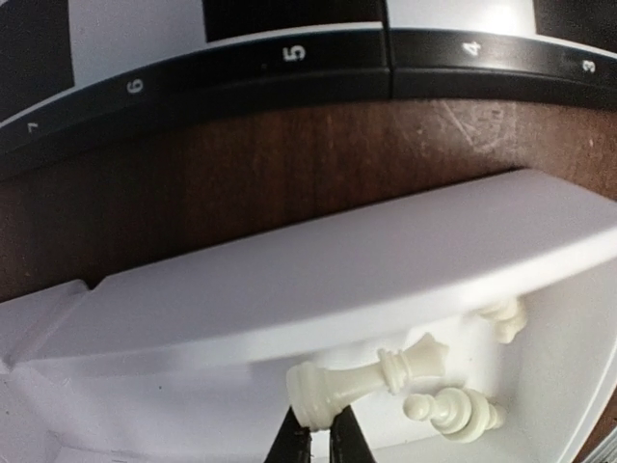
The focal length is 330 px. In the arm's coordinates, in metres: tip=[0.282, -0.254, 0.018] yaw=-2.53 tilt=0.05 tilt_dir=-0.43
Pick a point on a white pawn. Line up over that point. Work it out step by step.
White pawn: pixel (461, 414)
Spot straight below the gripper: (321, 390)
Error right in the image ≈ 0.047 m
Error up in the image ≈ -0.004 m
Image right, in the arm's axes = (cos(yaw), sin(yaw)) = (cos(-2.53), sin(-2.53)) = (-0.819, -0.574)
Image up, in the arm's axes = (-sin(yaw), cos(yaw)) = (0.574, -0.819)
Move = error right * image right + error up * image up = 0.047 * (-0.819, -0.574) + (-0.004) * (0.574, -0.819) = (-0.041, -0.024) m
Target = tip + move = (0.282, -0.254) + (-0.041, -0.024) = (0.241, -0.278) m
Length of the move = sqrt((-0.041)^2 + (-0.024)^2) = 0.048 m
Lined up to begin with (within 0.02 m)? 0.048 >= 0.02, so no
